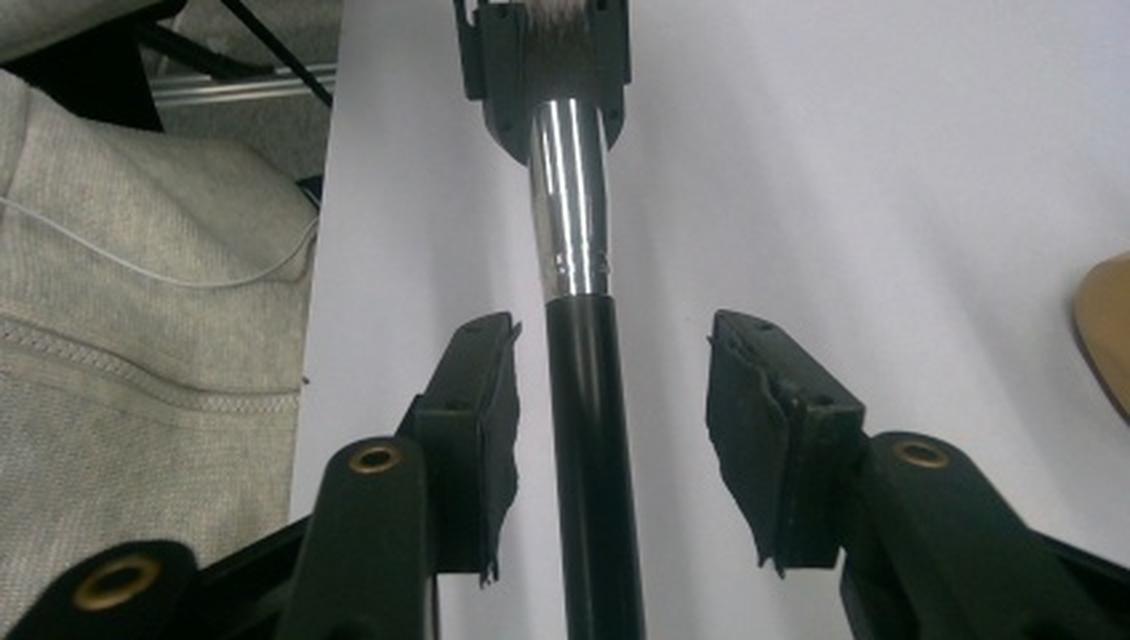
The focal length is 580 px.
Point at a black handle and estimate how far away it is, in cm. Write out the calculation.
Location: (590, 433)
Endpoints: (559, 471), (628, 465)
Size in pixels = √((628 - 559)² + (471 - 465)²) = 69 px
Physical size ≈ 1.4 cm
Depth = focal length × physical size / size in pixels = 580 × 1.4 / 69 = 11.8 cm
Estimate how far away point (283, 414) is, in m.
0.240
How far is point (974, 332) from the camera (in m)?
0.215
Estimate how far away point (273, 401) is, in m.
0.242
